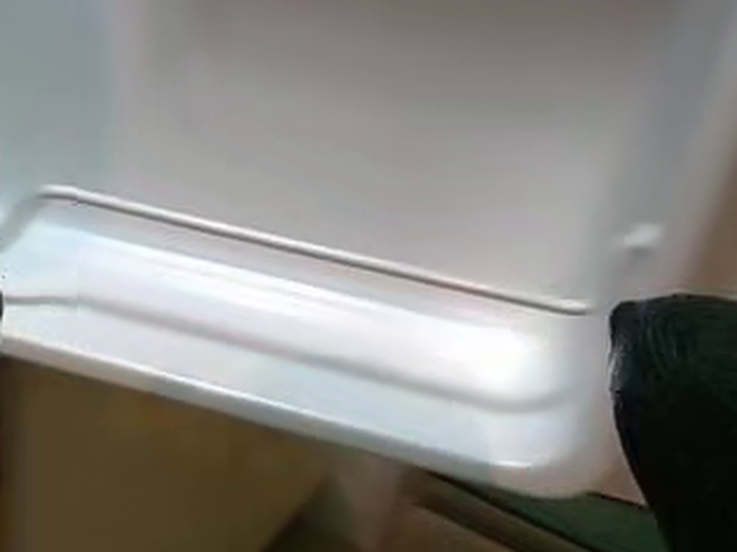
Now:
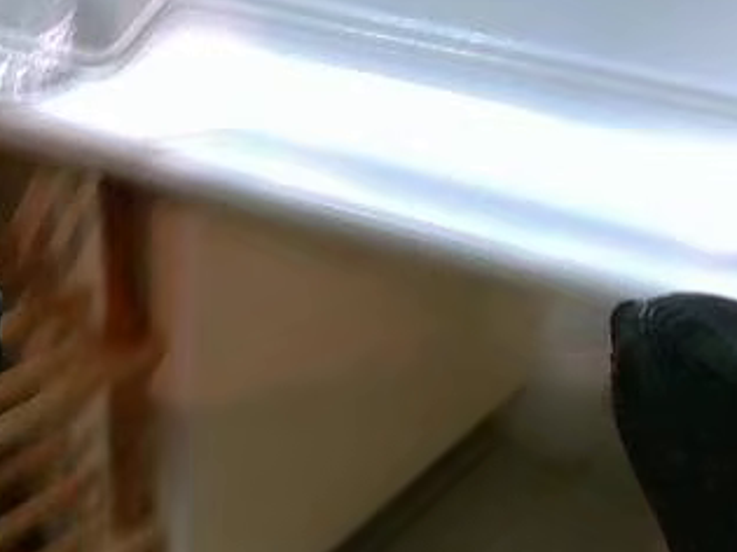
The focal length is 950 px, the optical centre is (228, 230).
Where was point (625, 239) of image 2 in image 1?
[415, 401]
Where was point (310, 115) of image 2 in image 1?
[151, 302]
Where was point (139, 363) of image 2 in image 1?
out of view
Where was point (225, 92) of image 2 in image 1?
[74, 281]
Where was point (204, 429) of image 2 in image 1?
out of view
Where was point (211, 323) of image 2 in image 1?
[42, 461]
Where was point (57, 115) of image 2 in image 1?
out of view
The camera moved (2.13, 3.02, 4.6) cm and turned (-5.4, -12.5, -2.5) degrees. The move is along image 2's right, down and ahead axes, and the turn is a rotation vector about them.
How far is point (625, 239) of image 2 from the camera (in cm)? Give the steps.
In image 1: (415, 401)
Lens distortion: small
Without the rotation = (415, 401) rotated by (5.4, 12.5, 2.5) degrees = (633, 331)
Disparity in y = 331 - 239 = 92 px
Pixels from centre = 331 - 230 = 101 px
Depth = (focal length · move down - pixels from centre · move ahead) / disparity = (950 · 3.02 - 101 · 4.6) / 92 = (2869 - 464.6) / 92 = 2404.4 / 92 = 26.1 cm
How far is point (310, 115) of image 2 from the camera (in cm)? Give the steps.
In image 1: (151, 302)
Lens distortion: small
Without the rotation = (151, 302) rotated by (5.4, 12.5, 2.5) degrees = (358, 213)
Disparity in y = 213 - 115 = 98 px
Pixels from centre = 213 - 230 = -17 px
Depth = (focal length · move down - pixels from centre · move ahead) / disparity = (950 · 3.02 - (-17) · 4.6) / 98 = (2869 - (-78.2)) / 98 = 2947.2 / 98 = 30.1 cm
